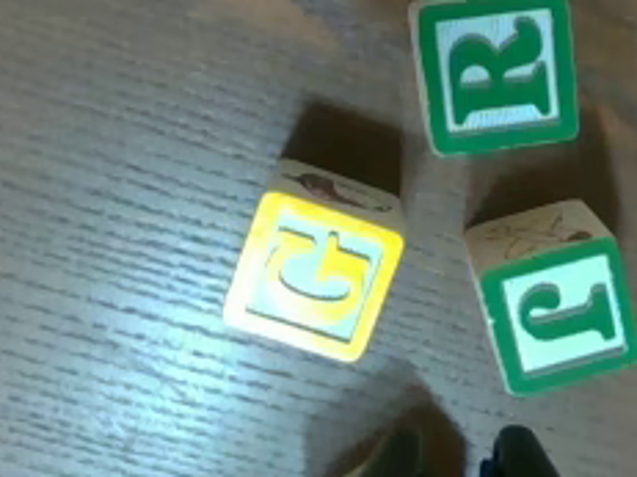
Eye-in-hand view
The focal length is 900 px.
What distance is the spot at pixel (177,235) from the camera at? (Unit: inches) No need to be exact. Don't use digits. eight inches
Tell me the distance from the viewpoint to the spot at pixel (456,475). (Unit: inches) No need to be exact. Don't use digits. nine inches
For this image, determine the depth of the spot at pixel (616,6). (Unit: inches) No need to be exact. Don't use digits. eight inches
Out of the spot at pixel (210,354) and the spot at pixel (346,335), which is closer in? the spot at pixel (346,335)
